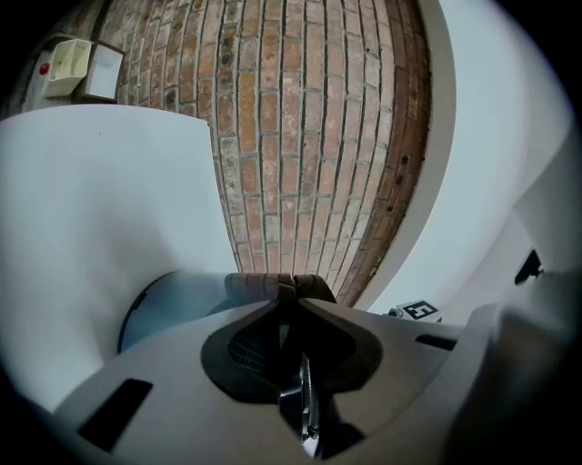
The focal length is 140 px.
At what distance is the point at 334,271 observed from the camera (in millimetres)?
638

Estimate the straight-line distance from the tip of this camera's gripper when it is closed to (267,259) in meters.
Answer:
0.469

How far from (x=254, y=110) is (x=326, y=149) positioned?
22.8 centimetres

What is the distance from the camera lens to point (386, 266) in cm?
55.2

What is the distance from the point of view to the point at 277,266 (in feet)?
1.947

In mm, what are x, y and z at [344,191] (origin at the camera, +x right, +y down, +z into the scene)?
(191, -136, 429)

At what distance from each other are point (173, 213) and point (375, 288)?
0.841 m

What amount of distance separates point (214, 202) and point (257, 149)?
0.638ft

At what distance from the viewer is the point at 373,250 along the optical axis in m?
0.584

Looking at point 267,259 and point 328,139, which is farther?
point 267,259

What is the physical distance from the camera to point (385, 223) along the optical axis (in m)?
0.508

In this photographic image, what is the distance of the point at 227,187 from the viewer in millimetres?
399

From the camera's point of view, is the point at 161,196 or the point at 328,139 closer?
the point at 161,196

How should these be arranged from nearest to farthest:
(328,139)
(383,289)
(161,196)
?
(161,196)
(328,139)
(383,289)

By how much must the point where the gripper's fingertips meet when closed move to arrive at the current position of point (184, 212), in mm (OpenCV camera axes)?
(-206, -91, 119)

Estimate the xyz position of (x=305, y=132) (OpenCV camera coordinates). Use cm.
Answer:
(5.1, -27.7, 33.1)

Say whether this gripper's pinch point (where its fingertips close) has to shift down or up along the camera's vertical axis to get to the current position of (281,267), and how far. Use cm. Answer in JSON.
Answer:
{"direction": "down", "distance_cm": 10.6}

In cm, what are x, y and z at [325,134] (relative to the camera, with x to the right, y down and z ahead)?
(10.9, -27.6, 33.6)

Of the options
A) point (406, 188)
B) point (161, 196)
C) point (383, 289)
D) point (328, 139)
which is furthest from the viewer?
point (383, 289)

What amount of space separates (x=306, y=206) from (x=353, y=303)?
82.0 cm

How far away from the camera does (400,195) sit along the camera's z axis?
442mm

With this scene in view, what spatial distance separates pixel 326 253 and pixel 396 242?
12.20 inches

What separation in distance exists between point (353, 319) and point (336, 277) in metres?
0.667

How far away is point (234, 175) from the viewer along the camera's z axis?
0.382 m

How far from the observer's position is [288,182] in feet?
1.328

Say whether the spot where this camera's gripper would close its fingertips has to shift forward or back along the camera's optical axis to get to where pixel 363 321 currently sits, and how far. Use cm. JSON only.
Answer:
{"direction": "back", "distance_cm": 4.8}

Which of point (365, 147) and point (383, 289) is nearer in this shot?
point (365, 147)
